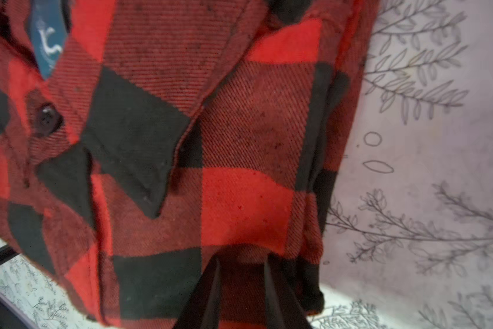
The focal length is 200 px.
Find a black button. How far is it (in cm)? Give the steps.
Location: (49, 119)
Endpoints: (38, 111), (54, 131)
Span in the image = √((54 − 38)² + (131 − 111)²) = 26 px
True span ≈ 1.1 cm
Distance from the camera = focal length × true span ÷ span in the image = 200 × 1.1 ÷ 26 = 8.5 cm
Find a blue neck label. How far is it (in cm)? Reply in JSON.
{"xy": [49, 33], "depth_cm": 7.9}
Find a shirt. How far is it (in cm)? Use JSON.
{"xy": [152, 160], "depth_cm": 8.1}
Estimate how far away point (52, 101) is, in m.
0.085
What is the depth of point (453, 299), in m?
0.082
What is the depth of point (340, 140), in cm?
8.4
